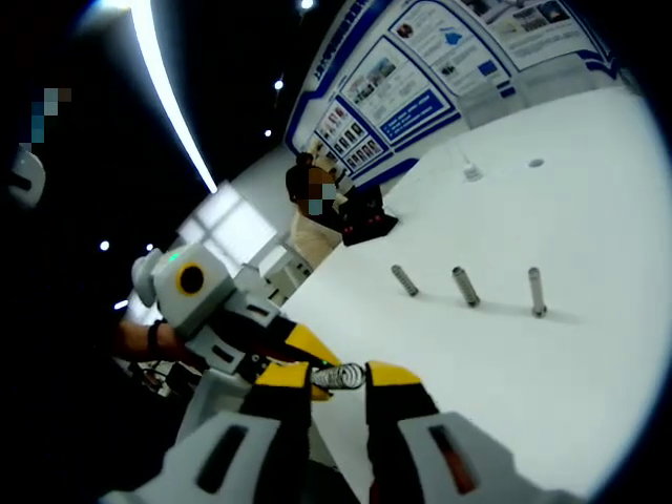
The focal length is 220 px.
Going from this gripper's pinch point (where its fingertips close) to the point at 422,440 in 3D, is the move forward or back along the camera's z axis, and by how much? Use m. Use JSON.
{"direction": "back", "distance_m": 0.083}

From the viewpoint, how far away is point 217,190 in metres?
4.048

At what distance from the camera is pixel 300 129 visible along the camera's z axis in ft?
11.963

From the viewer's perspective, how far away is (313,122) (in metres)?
3.235

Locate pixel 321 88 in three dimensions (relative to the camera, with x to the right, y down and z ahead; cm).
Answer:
(-25.7, -246.8, 245.7)

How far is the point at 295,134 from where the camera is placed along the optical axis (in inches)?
154.18

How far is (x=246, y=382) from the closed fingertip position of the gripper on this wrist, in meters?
0.077

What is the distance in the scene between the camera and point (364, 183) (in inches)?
147.20

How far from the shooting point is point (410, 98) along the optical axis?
1.814 metres

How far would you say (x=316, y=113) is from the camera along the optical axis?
9.879 ft

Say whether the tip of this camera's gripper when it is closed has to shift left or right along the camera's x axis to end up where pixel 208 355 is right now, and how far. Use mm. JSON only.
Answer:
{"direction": "left", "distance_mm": 109}

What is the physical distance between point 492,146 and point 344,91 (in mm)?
2619

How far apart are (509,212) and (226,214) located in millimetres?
4748

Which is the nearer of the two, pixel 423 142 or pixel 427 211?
pixel 427 211

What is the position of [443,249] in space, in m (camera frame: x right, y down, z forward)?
(0.180, -0.019, 0.352)

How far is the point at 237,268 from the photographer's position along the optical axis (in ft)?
13.814

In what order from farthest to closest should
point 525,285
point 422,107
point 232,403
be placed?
1. point 422,107
2. point 232,403
3. point 525,285

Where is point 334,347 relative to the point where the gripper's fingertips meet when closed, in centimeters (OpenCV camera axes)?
(-1.3, 9.0, 24.0)

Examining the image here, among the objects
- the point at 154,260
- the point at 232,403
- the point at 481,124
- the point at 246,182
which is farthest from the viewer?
the point at 246,182

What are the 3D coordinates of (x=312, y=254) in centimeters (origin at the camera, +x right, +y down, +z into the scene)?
(-13.4, -2.9, 107.4)

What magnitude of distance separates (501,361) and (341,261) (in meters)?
0.563

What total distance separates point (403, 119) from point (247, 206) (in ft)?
11.418

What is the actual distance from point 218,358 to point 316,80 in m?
3.466

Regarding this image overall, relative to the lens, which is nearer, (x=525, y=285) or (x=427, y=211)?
(x=525, y=285)

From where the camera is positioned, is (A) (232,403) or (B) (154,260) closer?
(B) (154,260)

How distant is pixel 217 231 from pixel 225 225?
0.205 m

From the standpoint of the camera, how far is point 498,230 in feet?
0.893
